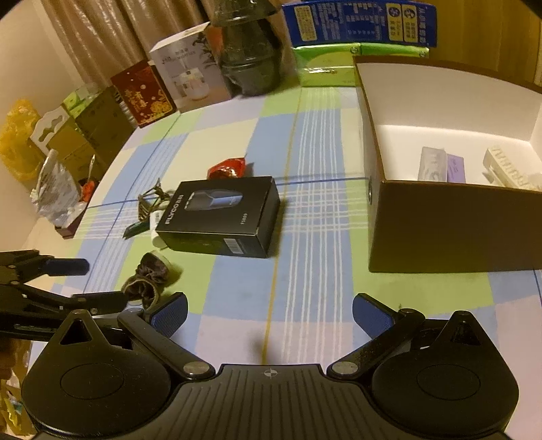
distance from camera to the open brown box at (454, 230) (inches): 6
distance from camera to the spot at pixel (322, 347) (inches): 8
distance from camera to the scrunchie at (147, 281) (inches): 9
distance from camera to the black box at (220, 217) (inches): 10
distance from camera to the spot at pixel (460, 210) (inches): 5
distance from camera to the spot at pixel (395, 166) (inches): 11
